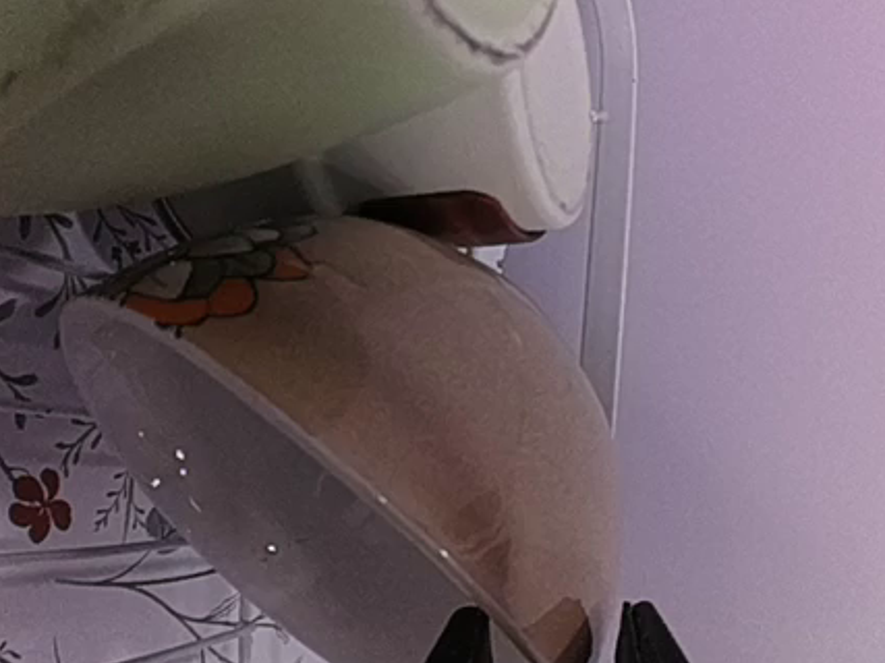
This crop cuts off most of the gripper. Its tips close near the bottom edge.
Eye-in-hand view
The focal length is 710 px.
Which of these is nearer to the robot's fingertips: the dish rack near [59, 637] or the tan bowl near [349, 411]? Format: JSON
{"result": "tan bowl"}
